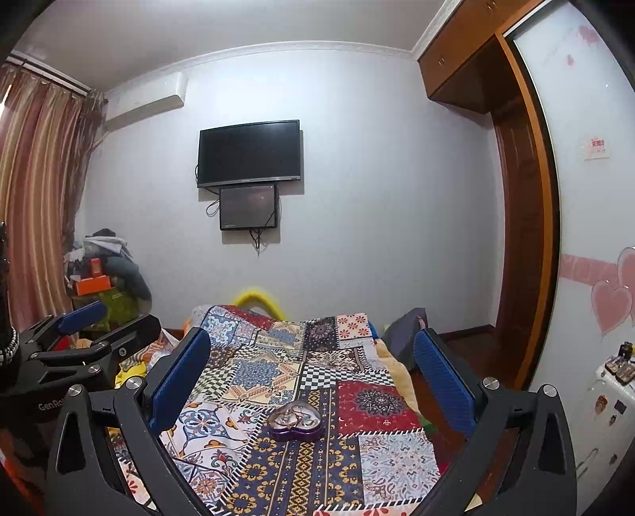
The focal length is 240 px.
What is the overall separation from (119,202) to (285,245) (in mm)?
1492

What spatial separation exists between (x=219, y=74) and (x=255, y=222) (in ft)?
4.393

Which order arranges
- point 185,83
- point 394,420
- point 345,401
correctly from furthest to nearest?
point 185,83 → point 345,401 → point 394,420

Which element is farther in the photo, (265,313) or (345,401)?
(265,313)

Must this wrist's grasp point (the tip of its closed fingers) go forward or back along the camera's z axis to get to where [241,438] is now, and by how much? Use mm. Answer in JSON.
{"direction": "forward", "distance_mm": 222}

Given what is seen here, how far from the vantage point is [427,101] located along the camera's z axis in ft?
4.977

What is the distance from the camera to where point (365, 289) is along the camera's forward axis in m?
1.700

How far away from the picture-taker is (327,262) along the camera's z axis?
1669mm

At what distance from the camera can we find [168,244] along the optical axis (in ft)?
5.333

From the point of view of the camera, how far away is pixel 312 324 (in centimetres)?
104.1

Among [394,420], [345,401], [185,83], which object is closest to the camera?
[394,420]

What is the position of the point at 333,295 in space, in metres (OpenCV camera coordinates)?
(0.170, 0.230, 1.700)

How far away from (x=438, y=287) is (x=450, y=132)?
1277mm

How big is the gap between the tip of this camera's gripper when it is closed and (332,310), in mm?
1621

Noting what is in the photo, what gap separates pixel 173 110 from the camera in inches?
58.60

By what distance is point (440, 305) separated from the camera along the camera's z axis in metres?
1.738

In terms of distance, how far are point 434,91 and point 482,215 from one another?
108.4cm

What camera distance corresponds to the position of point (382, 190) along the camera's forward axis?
1.612 meters

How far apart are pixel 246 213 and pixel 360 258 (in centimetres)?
82.7

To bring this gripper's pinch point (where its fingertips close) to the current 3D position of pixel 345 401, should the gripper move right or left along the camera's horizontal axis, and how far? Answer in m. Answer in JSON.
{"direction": "right", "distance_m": 0.075}

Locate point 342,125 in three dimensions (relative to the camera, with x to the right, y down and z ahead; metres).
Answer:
(0.234, -0.981, 1.548)

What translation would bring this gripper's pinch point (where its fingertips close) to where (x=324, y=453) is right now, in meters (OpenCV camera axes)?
(0.023, 0.270, 0.177)

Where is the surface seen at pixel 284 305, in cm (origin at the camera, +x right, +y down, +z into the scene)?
(-17.4, 29.8, 170.1)

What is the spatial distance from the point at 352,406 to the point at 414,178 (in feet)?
5.357

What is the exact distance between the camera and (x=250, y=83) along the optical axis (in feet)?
4.871

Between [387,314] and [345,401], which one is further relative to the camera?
[387,314]
